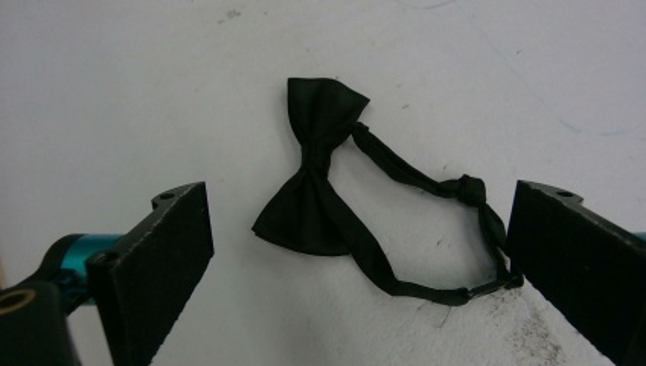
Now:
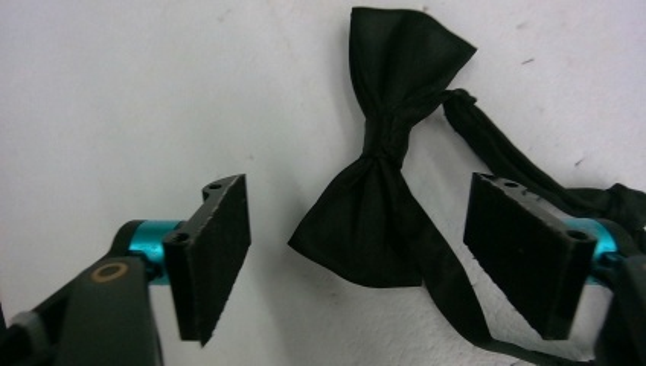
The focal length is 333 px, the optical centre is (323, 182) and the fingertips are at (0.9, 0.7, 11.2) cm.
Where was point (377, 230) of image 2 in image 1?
[313, 216]
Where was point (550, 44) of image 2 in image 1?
[418, 96]
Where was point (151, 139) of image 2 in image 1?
[145, 173]
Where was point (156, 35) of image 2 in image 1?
[148, 102]
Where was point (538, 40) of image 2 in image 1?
[410, 93]
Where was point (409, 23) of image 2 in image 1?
[325, 86]
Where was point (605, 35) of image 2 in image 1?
[449, 89]
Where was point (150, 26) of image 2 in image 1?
[144, 96]
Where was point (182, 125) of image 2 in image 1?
[169, 162]
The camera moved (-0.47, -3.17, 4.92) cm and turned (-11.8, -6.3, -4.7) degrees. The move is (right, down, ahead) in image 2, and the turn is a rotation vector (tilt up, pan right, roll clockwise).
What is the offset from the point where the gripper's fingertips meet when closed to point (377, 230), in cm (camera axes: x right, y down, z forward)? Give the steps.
In image 1: (313, 216)
Lens distortion: small
With the camera's turn undone = (313, 216) rotated by (11.8, 6.3, 4.7) degrees = (350, 148)
Disparity in y = 148 - 230 = -82 px
Pixels from centre = 148 - 182 = -34 px
Depth = (focal length · move down - pixels from centre · move ahead) / disparity = (333 · (-3.17) - (-34) · 4.92) / (-82) = (-1055.61 - (-167.28)) / (-82) = -888.33 / (-82) = 10.8 cm
Right of the camera = (x - centre x) · depth / focal length = (377 - 323) · 10.8 / 333 = 1.8 cm
Down from the camera = (y - centre y) · depth / focal length = (230 - 182) · 10.8 / 333 = 1.6 cm
From the fingertips = (right, down, depth) - fingertips = (1.8, 1.6, 10.8) - (0.9, 0.7, 11.2) = (0.9, 0.9, -0.4) cm
Between the fingers? yes
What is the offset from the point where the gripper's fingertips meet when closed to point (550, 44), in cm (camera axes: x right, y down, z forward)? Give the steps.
In image 1: (418, 96)
Lens distortion: small
With the camera's turn undone = (418, 96) rotated by (11.8, 6.3, 4.7) degrees = (479, 23)
Disparity in x = 479 - 550 = -71 px
Pixels from centre = 479 - 323 = 156 px
Depth = (focal length · move right - pixels from centre · move ahead) / disparity = (333 · (-0.47) - 156 · 4.92) / (-71) = (-156.51 - 767.52) / (-71) = -924.03 / (-71) = 13.0 cm
Right of the camera = (x - centre x) · depth / focal length = (550 - 323) · 13.0 / 333 = 8.9 cm
Down from the camera = (y - centre y) · depth / focal length = (44 - 182) · 13.0 / 333 = -5.4 cm
From the fingertips = (right, down, depth) - fingertips = (8.9, -5.4, 13.0) - (0.9, 0.7, 11.2) = (8.0, -6.1, 1.8) cm
Between the fingers? no
